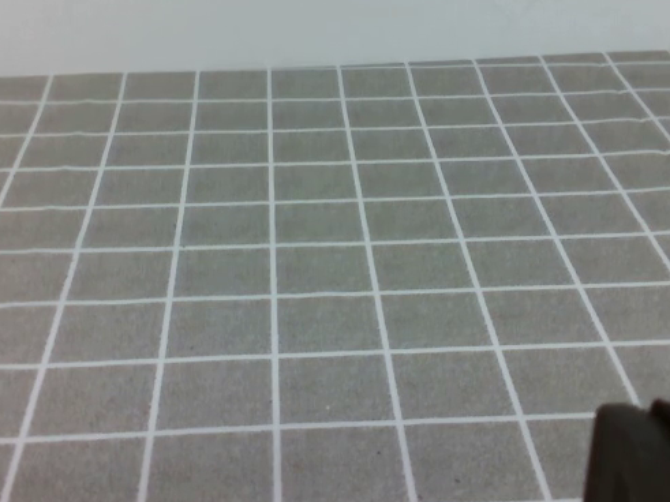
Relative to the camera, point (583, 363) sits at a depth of 33 cm.
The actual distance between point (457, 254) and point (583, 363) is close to 8 cm.
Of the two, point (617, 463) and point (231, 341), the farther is point (231, 341).
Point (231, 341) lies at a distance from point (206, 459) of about 6 cm.
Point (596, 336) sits 35 cm from the camera.
